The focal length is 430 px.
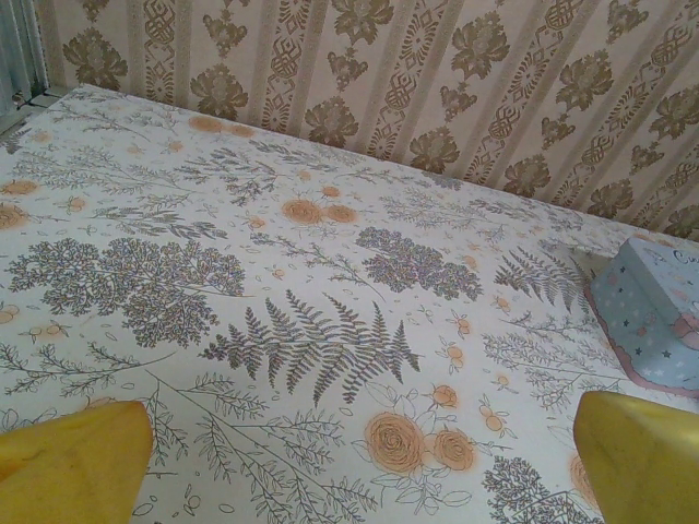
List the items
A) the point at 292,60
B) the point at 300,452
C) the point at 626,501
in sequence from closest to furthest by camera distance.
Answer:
the point at 626,501 → the point at 300,452 → the point at 292,60

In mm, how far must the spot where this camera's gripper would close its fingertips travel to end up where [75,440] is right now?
54

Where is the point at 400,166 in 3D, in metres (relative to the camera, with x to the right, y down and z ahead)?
(0.062, -0.127, 0.561)

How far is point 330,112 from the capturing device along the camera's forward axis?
537 mm

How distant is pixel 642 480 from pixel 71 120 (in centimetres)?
52.8

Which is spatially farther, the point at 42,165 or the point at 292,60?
the point at 292,60

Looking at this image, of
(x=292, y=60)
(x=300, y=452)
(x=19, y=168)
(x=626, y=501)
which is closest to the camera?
(x=626, y=501)

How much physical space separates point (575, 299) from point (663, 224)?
337mm

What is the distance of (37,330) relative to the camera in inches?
10.26

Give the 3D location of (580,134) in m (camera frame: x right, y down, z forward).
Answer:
(0.301, -0.169, 0.558)

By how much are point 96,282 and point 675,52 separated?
647mm

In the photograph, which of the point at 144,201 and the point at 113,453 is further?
the point at 144,201

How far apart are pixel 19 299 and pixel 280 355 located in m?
0.172

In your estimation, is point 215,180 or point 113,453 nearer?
point 113,453

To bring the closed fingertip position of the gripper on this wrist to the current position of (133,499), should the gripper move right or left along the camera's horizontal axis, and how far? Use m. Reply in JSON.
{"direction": "left", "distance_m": 0.048}

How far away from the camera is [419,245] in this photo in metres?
0.442

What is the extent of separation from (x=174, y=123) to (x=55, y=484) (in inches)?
19.11

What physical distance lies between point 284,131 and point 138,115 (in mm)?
171

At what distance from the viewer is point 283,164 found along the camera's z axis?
48.5 centimetres

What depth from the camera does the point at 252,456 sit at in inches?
9.51

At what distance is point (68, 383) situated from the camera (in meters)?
0.242

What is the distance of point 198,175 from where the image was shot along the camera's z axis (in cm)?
42.3

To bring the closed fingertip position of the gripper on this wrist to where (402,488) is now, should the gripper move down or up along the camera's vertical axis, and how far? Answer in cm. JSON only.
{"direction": "down", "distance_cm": 10.0}

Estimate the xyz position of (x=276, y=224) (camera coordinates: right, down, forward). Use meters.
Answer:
(-0.072, -0.036, 0.403)

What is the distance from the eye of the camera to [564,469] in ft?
0.957

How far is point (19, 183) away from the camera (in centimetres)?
34.7

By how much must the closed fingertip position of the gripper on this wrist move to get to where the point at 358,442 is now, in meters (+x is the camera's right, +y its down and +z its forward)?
(0.002, 0.079, 0.172)
